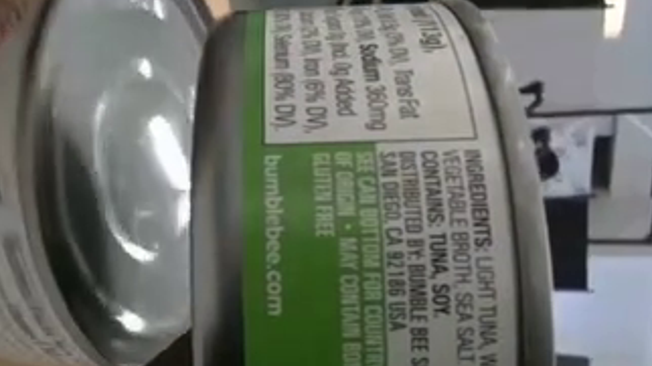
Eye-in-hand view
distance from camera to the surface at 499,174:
70 mm.
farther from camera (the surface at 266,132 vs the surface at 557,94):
The surface at 557,94.
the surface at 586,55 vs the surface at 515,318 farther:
The surface at 586,55.
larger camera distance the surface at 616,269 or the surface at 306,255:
The surface at 616,269.
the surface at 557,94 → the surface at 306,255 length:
3910 mm.
